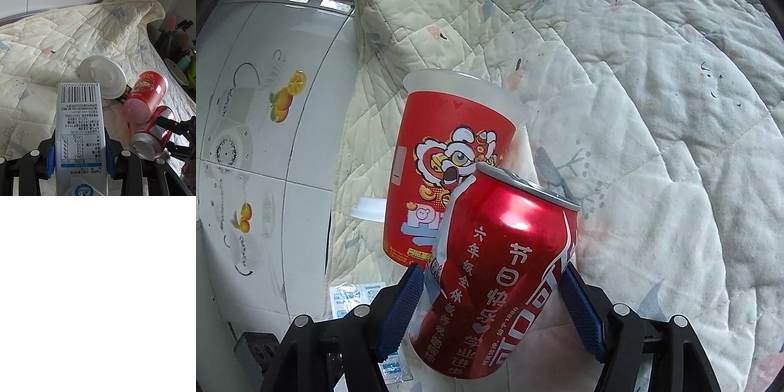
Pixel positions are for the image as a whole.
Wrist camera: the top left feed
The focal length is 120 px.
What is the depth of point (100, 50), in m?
0.334
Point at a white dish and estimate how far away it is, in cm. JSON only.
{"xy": [176, 71], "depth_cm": 48.4}
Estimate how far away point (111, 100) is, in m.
0.251
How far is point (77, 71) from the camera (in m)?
0.275
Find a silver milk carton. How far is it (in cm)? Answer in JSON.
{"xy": [80, 136], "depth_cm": 9.3}
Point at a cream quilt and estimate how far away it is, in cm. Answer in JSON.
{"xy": [2, 72], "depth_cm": 21.4}
